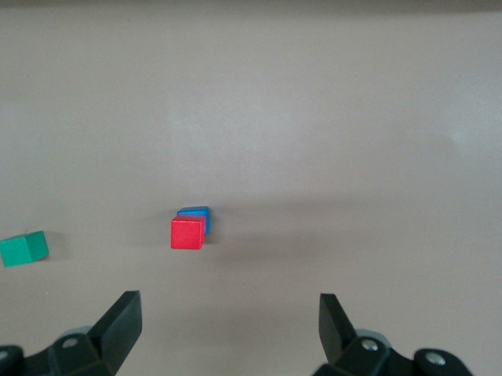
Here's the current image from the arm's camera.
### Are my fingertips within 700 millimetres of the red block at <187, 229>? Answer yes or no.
yes

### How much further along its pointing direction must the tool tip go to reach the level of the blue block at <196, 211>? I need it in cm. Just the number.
37.8

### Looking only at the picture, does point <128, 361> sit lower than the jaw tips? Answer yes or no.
yes

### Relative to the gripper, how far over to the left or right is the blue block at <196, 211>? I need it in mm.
86 left

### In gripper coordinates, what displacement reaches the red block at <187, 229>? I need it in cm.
9.2 left, 4.2 down, 32.3 forward

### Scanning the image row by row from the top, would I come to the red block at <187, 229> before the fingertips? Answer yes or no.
yes

